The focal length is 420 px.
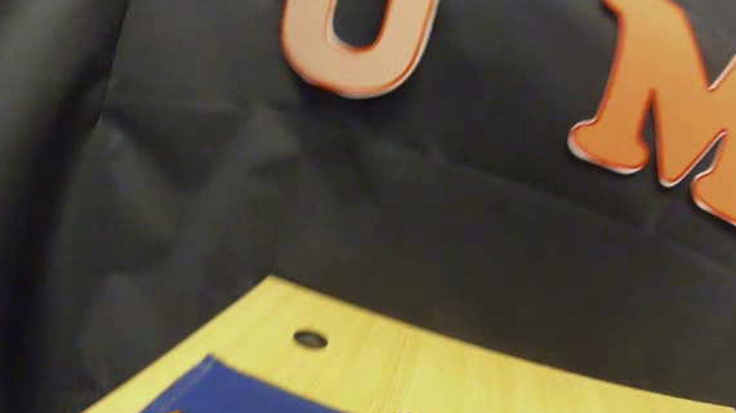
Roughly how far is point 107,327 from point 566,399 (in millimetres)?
944

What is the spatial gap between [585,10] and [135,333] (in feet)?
3.51

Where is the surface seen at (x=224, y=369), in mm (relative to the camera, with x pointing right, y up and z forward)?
(-187, -249, 487)

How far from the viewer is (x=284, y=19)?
0.61 metres

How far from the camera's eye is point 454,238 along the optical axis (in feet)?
2.13

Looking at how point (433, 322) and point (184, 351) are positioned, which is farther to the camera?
point (433, 322)

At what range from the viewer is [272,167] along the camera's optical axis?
2.359 ft

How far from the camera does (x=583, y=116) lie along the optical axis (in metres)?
0.52

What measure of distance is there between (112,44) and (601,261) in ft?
3.11

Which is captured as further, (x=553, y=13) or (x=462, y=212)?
(x=462, y=212)

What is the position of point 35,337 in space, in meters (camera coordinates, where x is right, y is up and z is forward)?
(-0.694, -0.306, 0.618)

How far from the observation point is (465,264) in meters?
0.66

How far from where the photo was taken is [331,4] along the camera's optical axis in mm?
584

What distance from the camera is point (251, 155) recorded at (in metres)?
0.72

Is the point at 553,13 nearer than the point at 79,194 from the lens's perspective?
Yes

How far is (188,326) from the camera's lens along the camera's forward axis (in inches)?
31.11

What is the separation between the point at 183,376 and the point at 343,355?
252 millimetres

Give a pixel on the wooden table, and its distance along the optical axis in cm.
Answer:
(505, 395), 58.6 cm
